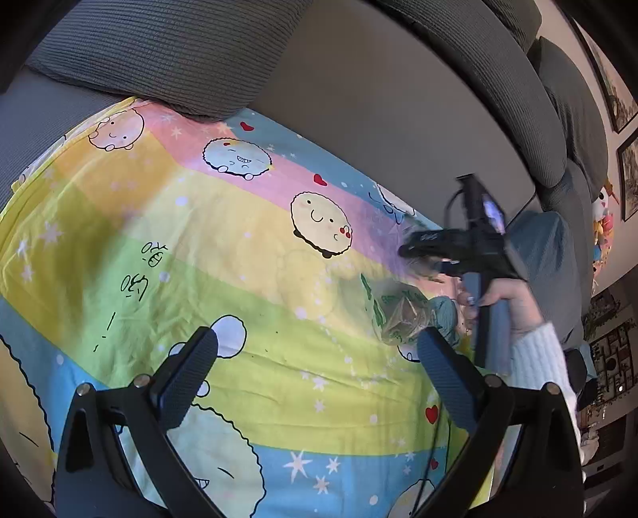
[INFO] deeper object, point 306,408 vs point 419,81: Point 419,81.
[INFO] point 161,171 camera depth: 22.5 cm.
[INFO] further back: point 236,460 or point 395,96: Point 395,96.
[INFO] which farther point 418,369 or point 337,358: Point 418,369.
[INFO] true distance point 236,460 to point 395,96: 57.1 cm.
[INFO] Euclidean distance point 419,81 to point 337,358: 49.9 cm.
